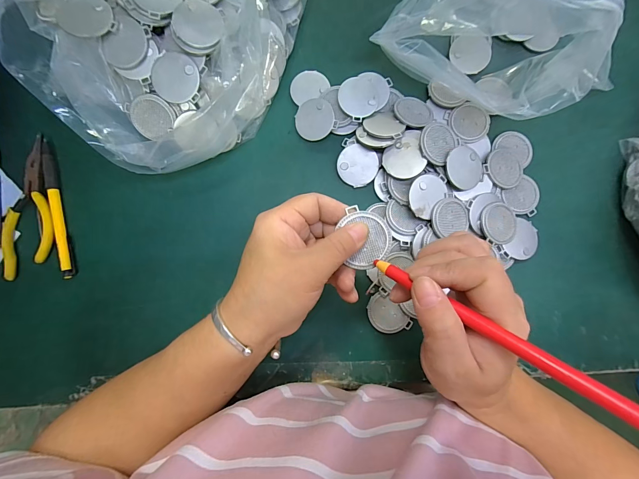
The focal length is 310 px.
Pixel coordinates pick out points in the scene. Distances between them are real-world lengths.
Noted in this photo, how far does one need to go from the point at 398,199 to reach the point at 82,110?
296 millimetres

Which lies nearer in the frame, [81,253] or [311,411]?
[311,411]

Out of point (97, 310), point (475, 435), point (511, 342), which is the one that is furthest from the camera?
point (97, 310)

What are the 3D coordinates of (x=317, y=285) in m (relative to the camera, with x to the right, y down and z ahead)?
(-0.001, 0.028, 0.191)

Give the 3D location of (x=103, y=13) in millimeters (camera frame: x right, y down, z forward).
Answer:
(-176, -184, 254)

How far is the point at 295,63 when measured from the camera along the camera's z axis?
0.324 meters

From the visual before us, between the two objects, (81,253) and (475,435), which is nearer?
(475,435)

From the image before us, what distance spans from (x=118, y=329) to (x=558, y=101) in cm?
44.2

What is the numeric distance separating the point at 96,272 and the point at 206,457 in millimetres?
230

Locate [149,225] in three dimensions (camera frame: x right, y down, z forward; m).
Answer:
(-0.171, -0.014, 0.314)

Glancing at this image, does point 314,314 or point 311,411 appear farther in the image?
point 314,314

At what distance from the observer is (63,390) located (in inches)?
11.76

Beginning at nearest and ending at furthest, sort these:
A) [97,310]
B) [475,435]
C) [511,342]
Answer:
[511,342]
[475,435]
[97,310]

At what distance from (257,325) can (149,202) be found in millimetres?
204

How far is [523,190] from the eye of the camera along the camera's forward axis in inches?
12.30

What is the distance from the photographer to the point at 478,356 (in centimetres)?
17.4

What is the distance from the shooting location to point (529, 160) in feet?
1.035

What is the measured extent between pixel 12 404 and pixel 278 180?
0.332 m

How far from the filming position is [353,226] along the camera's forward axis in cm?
21.2

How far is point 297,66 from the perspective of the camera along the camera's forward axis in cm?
32.4

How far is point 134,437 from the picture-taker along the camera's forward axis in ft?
0.660

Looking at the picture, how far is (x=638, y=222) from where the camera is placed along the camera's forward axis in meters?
0.289

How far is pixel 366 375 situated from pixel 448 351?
0.491 feet
